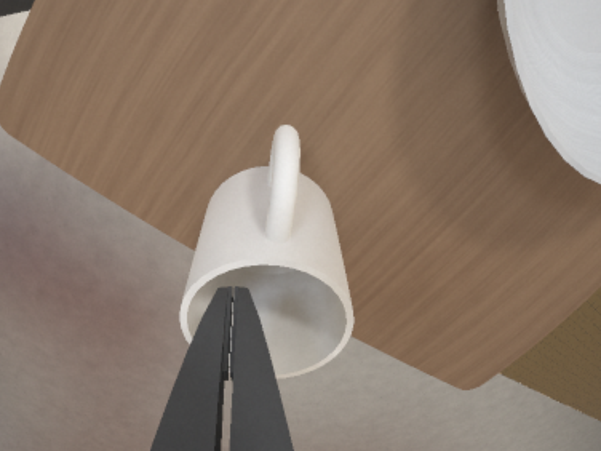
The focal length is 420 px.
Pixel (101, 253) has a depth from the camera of 1223 mm.
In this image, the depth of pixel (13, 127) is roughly 196 mm.
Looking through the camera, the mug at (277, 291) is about 239 mm away.
